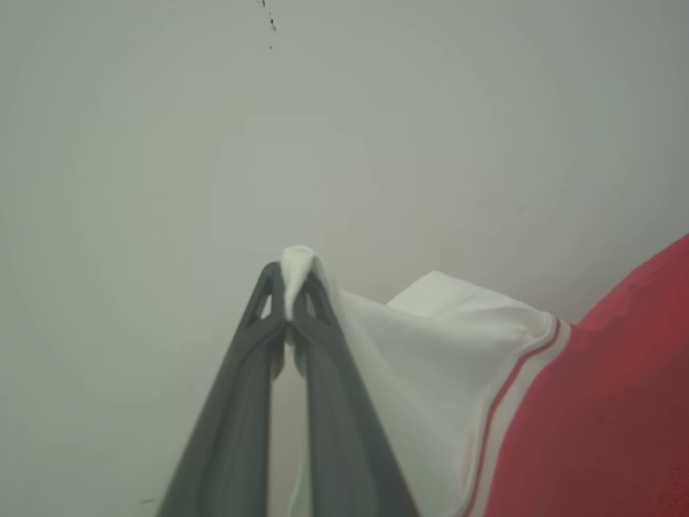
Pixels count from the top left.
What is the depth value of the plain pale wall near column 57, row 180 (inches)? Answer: Estimated at 10.1 in.
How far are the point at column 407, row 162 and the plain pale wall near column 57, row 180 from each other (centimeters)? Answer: I get 30.5 cm.
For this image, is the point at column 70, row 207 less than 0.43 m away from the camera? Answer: yes
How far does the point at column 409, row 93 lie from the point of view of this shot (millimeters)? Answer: I'd estimate 327 mm.
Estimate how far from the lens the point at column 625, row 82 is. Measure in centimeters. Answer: Looks like 40.0 cm.
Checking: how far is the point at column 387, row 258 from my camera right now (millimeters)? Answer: Estimated at 325 mm.
